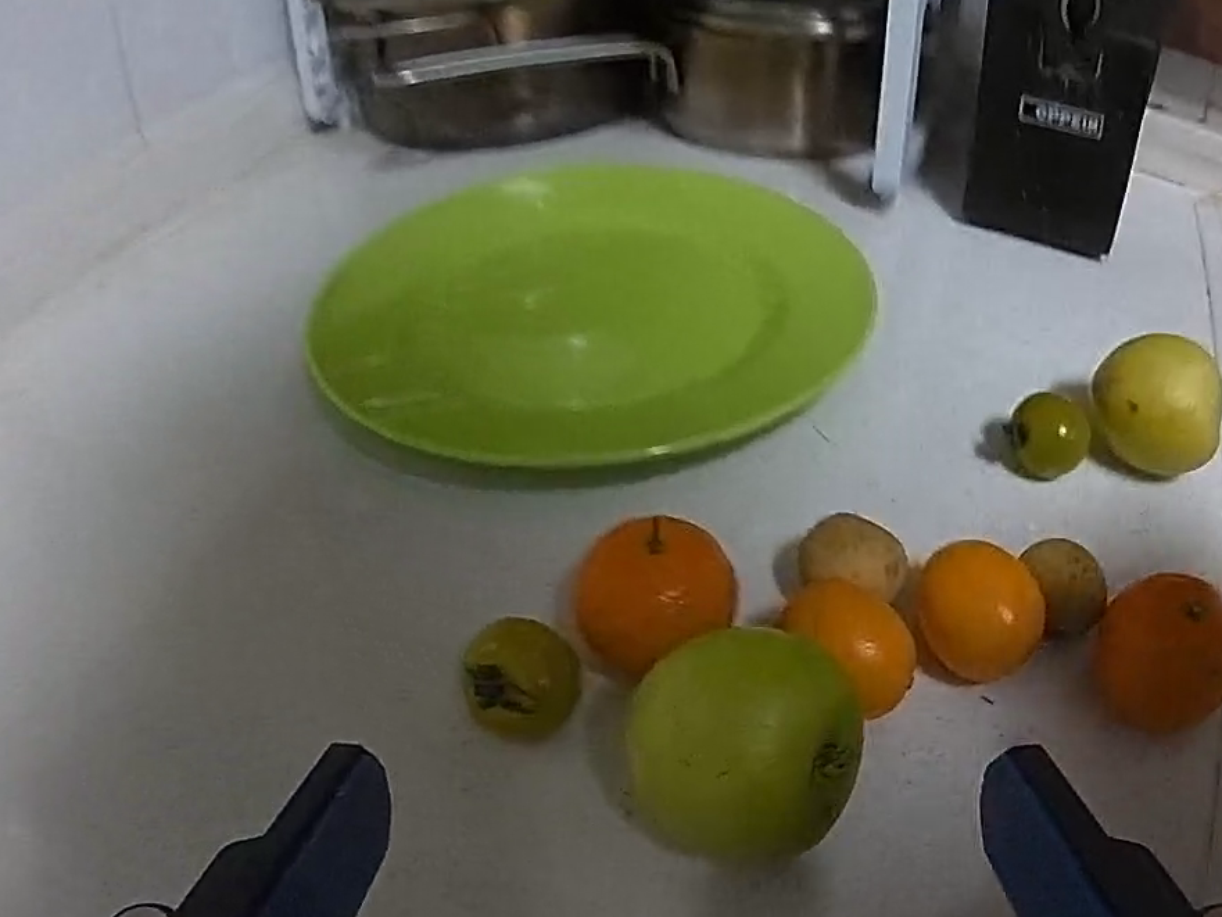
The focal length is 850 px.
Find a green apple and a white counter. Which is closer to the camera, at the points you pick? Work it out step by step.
Green apple: pixel (746, 742), depth ≈ 15.7 cm
White counter: pixel (4, 555), depth ≈ 24.4 cm
Comparison: 15.7 < 24.4
Closer: green apple
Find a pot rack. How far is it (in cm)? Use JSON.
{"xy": [615, 42], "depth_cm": 43.4}
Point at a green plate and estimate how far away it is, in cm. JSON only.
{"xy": [594, 333], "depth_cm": 32.0}
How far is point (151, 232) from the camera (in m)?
0.428
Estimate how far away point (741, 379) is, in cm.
29.0
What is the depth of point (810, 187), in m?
0.434
